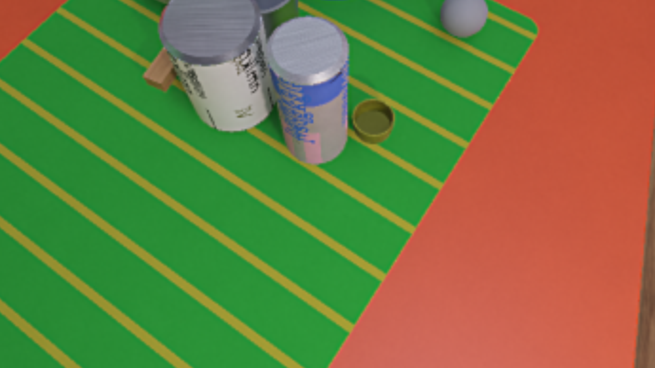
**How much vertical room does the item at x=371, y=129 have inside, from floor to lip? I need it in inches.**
0.6

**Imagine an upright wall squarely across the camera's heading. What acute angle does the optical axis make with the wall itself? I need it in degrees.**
21

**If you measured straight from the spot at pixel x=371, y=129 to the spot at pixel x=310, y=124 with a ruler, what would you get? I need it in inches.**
3.7

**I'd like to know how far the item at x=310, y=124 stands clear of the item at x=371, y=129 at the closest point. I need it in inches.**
0.2

